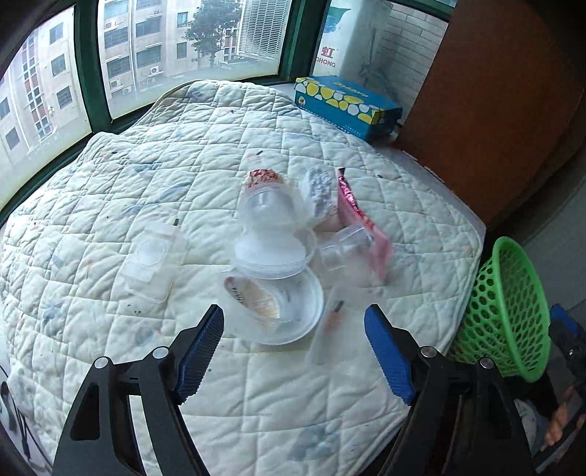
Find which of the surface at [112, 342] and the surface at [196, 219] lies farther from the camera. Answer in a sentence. Between the surface at [112, 342] and the surface at [196, 219], the object deeper in the scene is the surface at [196, 219].
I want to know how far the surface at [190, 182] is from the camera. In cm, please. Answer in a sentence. Relative to the camera, the surface at [190, 182] sits at a depth of 29.5 cm.
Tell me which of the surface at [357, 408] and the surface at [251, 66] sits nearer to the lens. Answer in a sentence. Comparing the surface at [357, 408] with the surface at [251, 66], the nearer to the camera is the surface at [357, 408].
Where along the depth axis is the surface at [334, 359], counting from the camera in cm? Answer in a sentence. The surface at [334, 359] lies at roughly 19.9 cm from the camera.
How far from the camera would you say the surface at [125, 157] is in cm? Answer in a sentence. As far as I can tell, the surface at [125, 157] is 30.3 cm from the camera.
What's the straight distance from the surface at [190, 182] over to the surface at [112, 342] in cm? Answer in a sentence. Measured in 3D, the distance from the surface at [190, 182] to the surface at [112, 342] is 23.7 cm.
